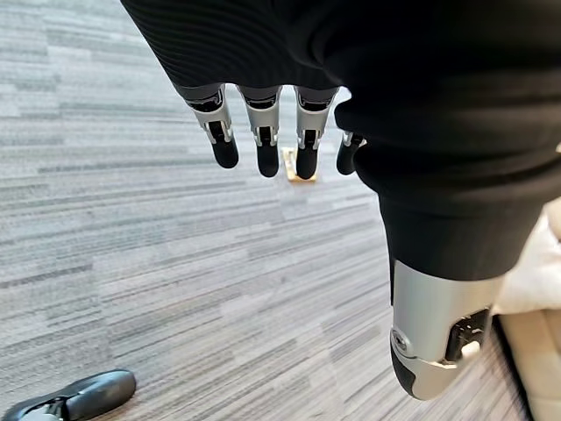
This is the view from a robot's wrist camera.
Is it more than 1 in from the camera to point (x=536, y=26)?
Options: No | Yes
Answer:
Yes
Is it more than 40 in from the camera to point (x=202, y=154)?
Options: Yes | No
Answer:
No
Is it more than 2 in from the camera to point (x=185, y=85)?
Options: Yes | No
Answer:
Yes
